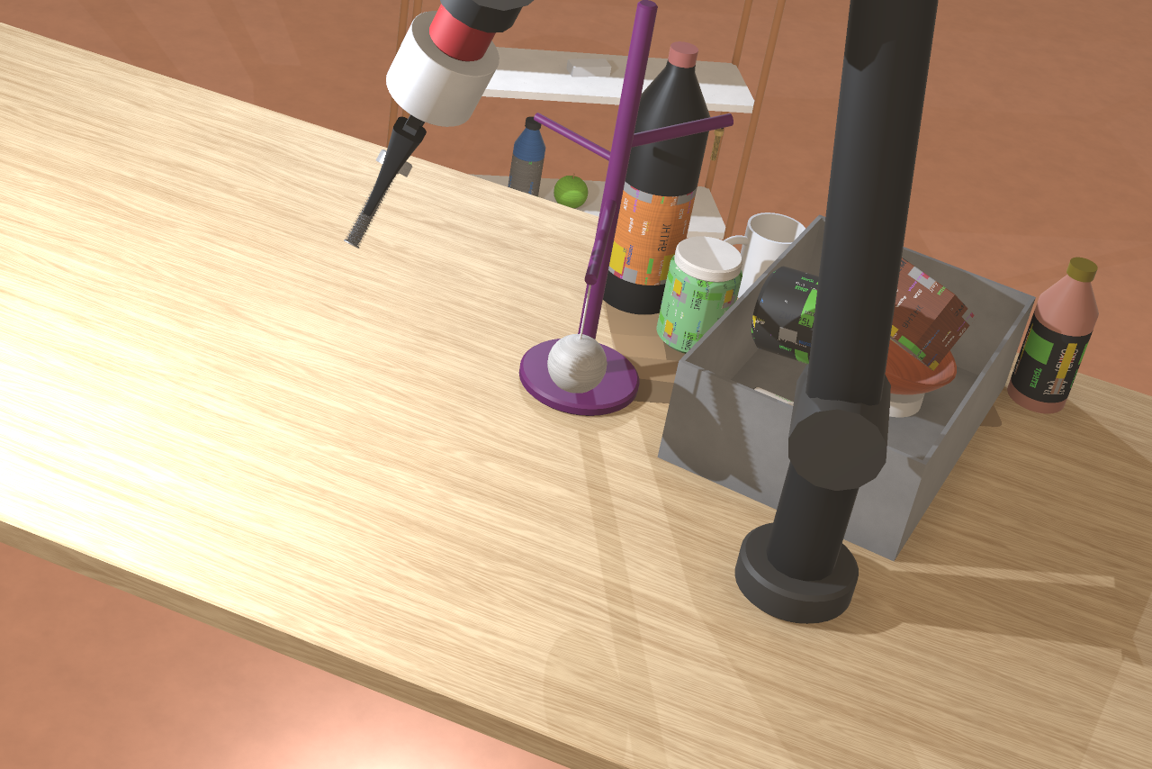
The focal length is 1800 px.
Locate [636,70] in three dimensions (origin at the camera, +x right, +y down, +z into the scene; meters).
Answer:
(0.058, -0.297, 1.708)

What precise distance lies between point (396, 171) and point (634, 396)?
515 mm

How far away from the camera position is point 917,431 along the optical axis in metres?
1.939

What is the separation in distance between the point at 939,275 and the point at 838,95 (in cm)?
280.4

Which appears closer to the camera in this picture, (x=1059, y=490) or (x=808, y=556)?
(x=808, y=556)

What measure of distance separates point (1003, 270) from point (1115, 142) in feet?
2.891

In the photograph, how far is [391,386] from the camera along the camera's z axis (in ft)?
6.129

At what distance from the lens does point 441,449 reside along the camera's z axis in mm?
1794

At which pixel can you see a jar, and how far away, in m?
(697, 290), 1.947 m

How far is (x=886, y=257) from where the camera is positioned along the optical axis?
1.468 m

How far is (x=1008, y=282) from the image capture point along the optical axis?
405.7cm

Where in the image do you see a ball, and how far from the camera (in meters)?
(577,363), 1.693 meters

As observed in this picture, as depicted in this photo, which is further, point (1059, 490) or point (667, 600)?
point (1059, 490)

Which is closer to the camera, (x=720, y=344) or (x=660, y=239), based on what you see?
(x=720, y=344)

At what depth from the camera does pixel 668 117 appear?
1919mm

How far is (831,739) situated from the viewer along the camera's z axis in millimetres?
1545

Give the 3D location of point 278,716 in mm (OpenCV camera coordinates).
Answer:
(-439, 490, 2663)

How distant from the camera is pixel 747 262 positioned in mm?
2087

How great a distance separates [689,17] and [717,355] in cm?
328.8
